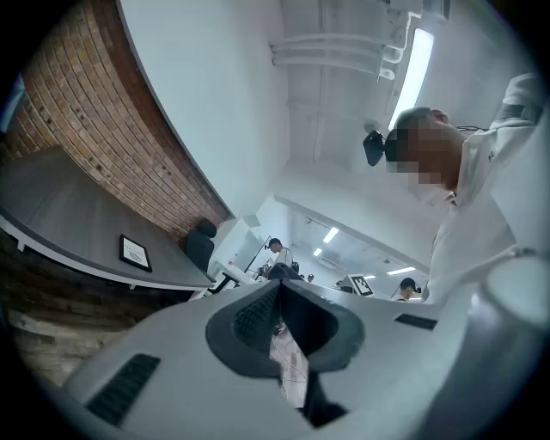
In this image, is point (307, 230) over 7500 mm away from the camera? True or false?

false

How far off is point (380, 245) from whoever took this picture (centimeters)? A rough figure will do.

161 cm

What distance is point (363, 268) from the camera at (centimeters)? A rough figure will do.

430 cm

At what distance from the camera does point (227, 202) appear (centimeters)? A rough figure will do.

155 cm

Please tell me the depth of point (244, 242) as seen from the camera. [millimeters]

2221 mm

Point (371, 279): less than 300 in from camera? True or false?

true

